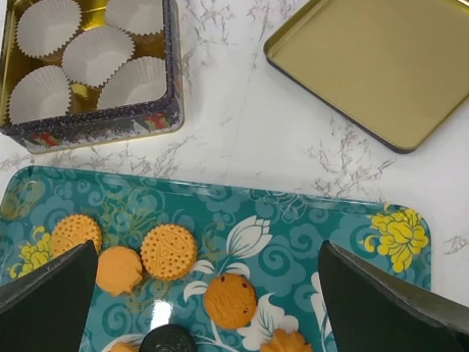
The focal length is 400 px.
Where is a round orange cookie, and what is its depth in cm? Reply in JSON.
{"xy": [228, 302], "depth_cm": 31.6}
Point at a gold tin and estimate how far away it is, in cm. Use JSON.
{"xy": [397, 40], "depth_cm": 37.5}
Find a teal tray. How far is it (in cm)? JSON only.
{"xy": [258, 234], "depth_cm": 33.8}
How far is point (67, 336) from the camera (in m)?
0.121
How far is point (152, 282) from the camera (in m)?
0.340
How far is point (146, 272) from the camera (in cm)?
34.3
